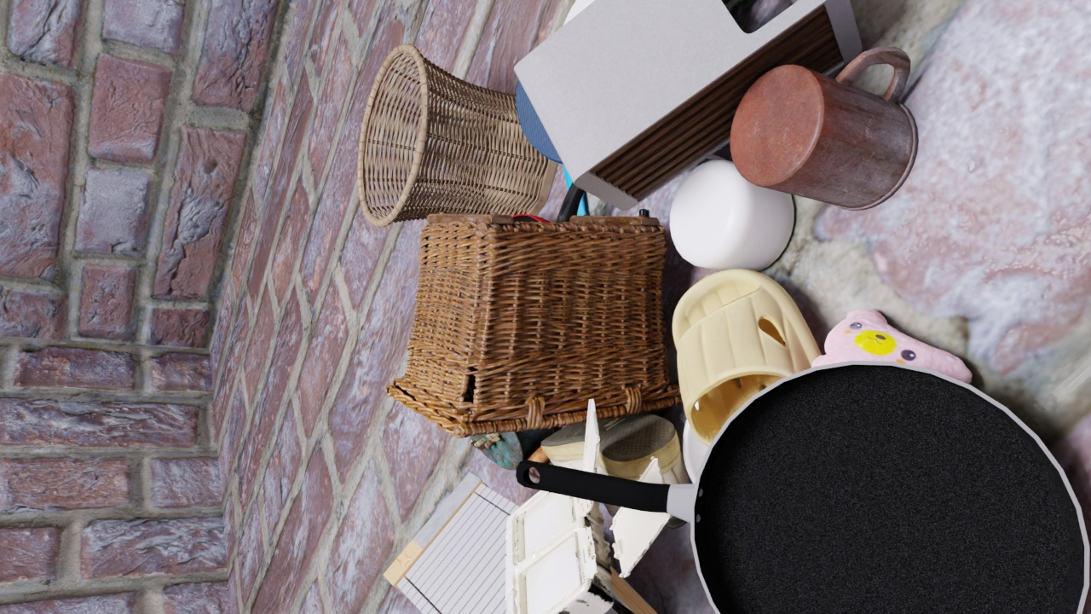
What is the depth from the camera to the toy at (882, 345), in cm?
54.5
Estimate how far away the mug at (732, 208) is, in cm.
68.6
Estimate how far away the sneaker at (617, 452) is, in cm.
77.7
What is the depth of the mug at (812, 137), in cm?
57.4
